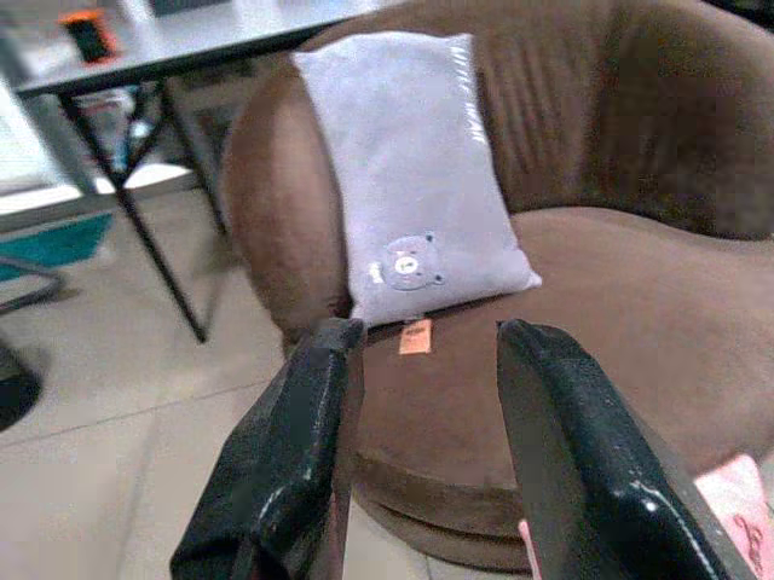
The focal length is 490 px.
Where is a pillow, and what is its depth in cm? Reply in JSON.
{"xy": [431, 241], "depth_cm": 66.2}
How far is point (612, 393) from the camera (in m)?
0.069
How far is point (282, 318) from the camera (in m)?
0.716
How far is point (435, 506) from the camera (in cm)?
64.2
